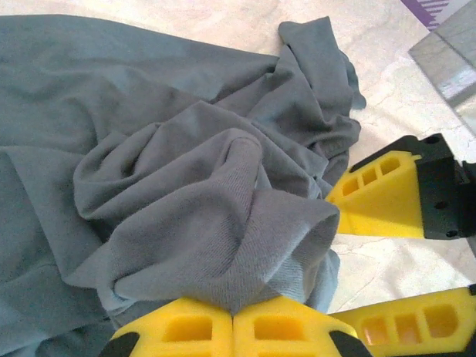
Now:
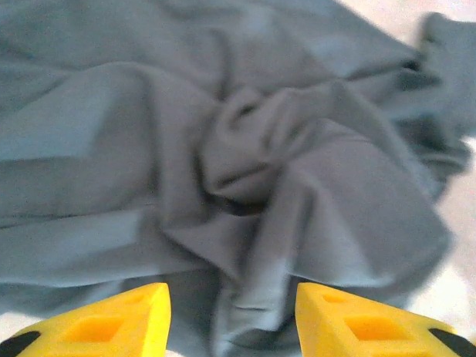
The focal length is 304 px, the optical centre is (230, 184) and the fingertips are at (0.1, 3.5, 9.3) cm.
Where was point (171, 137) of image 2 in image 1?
[42, 197]
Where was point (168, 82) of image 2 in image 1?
[29, 153]
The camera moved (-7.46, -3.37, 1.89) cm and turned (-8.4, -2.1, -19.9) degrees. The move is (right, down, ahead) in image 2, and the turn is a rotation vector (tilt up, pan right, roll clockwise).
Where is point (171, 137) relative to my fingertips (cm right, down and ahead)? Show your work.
Same point in image 1: (42, 197)
Lens distortion: small
With the camera's turn undone = (42, 197) rotated by (8.4, 2.1, 19.9) degrees = (68, 90)
Parallax in x = 68 - 171 = -103 px
Pixels from centre = 68 - 230 = -162 px
Depth = (focal length · move right - pixels from centre · move ahead) / parallax = (304 · (-7.46) - (-162) · 1.89) / (-103) = (-2267.84 - (-306.18)) / (-103) = -1961.66 / (-103) = 19.0 cm
Right of the camera = (x - centre x) · depth / focal length = (171 - 230) · 19.0 / 304 = -3.7 cm
Down from the camera = (y - centre y) · depth / focal length = (137 - 184) · 19.0 / 304 = -2.9 cm
From the fingertips = (right, down, depth) - fingertips = (-3.7, -2.9, 19.0) - (0.1, 3.5, 9.3) = (-3.8, -6.4, 9.7) cm
If I closed now, would that point be between the fingertips? no
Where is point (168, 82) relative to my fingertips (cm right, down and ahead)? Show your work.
Same point in image 1: (29, 153)
Lens distortion: small
With the camera's turn undone = (29, 153) rotated by (8.4, 2.1, 19.9) degrees = (67, 42)
Parallax in x = 67 - 168 = -101 px
Pixels from centre = 67 - 230 = -163 px
Depth = (focal length · move right - pixels from centre · move ahead) / parallax = (304 · (-7.46) - (-163) · 1.89) / (-101) = (-2267.84 - (-308.07)) / (-101) = -1959.77 / (-101) = 19.4 cm
Right of the camera = (x - centre x) · depth / focal length = (168 - 230) · 19.4 / 304 = -4.0 cm
Down from the camera = (y - centre y) · depth / focal length = (82 - 184) · 19.4 / 304 = -6.5 cm
From the fingertips = (right, down, depth) - fingertips = (-4.0, -6.5, 19.4) - (0.1, 3.5, 9.3) = (-4.1, -10.0, 10.1) cm
If I closed now, would that point be between the fingertips? no
